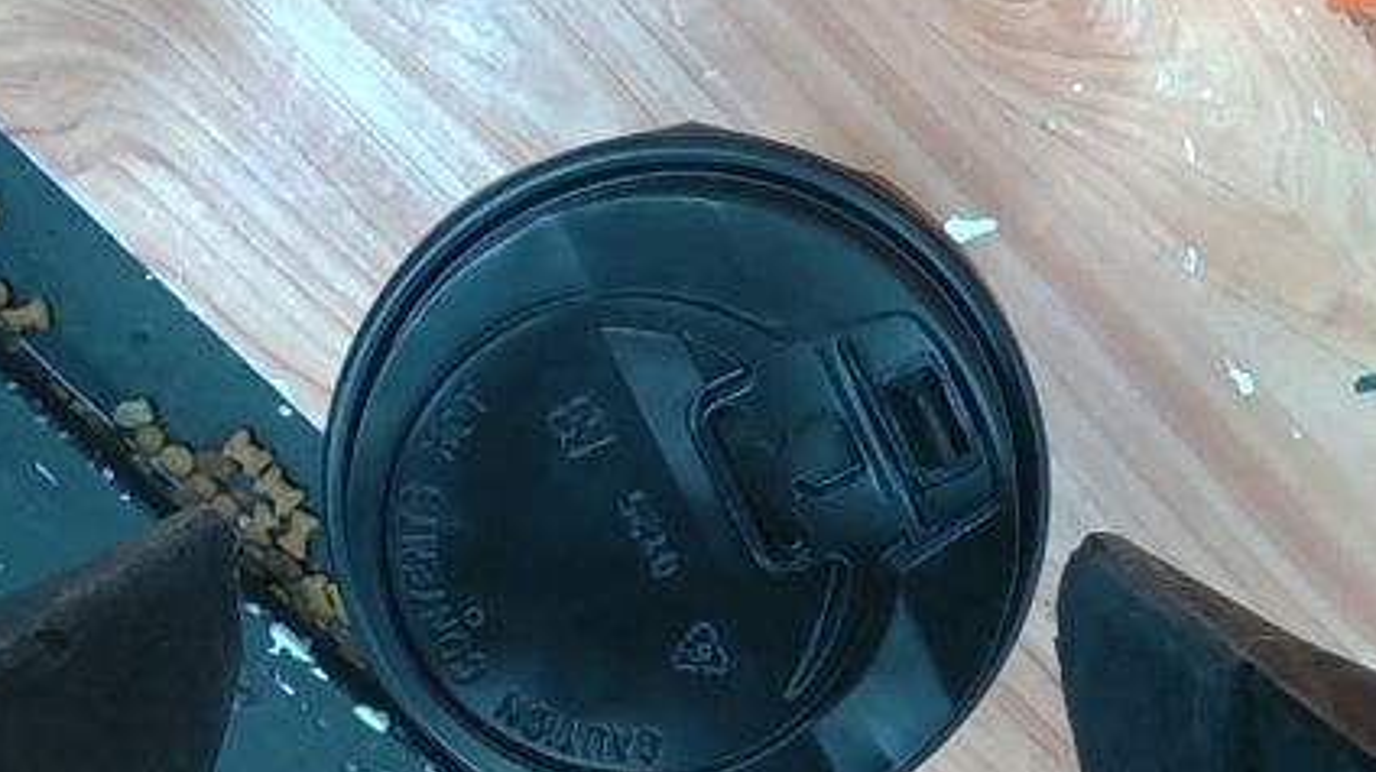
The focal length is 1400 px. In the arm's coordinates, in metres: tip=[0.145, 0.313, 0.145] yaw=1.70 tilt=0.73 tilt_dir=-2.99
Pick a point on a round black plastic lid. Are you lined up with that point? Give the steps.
Round black plastic lid: pixel (689, 481)
Where the gripper would land if lowered straight down: (652, 520)
Error right in the image ≈ 0.005 m
Error up in the image ≈ 0.004 m
Image right, in the arm's axes = (cos(yaw), sin(yaw)) = (cos(1.70), sin(1.70)) = (-0.129, 0.992)
Image up, in the arm's axes = (-sin(yaw), cos(yaw)) = (-0.992, -0.129)
Move = error right * image right + error up * image up = 0.005 * (-0.129, 0.992) + 0.004 * (-0.992, -0.129) = (-0.005, 0.004) m
Goal = tip + move = (0.145, 0.313) + (-0.005, 0.004) = (0.140, 0.317) m
Distance to move = sqrt((-0.005)^2 + 0.004^2) = 0.006 m
Lined up (within 0.02 m)? 0.006 < 0.02, so yes
